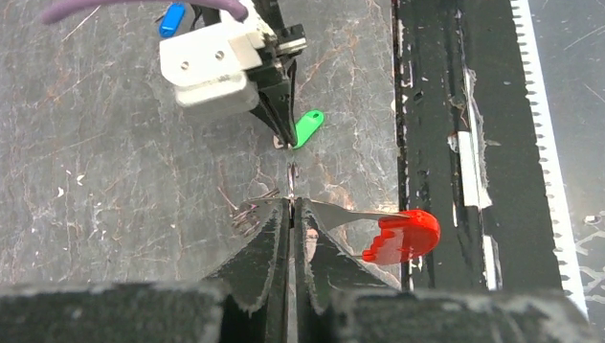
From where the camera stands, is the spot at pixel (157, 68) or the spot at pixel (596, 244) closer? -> The spot at pixel (596, 244) is closest.
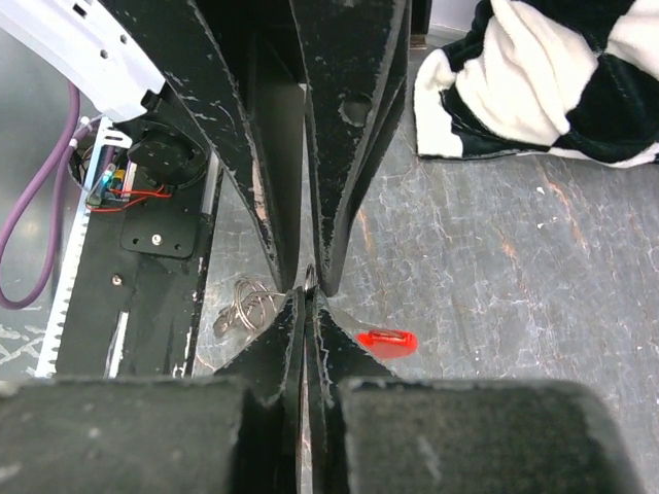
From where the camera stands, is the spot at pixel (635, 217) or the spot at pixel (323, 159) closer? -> The spot at pixel (323, 159) is closest.
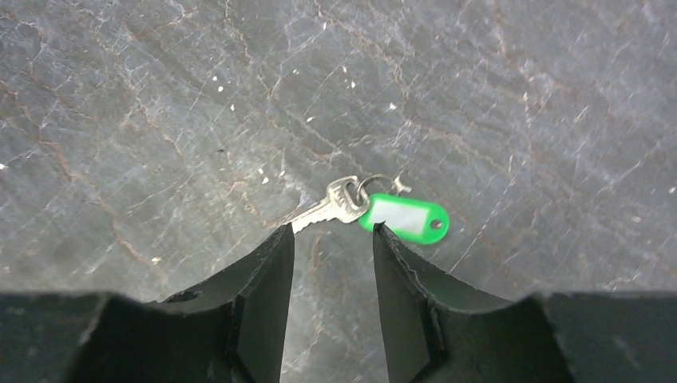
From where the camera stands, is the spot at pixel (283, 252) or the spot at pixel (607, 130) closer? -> The spot at pixel (283, 252) is closest.
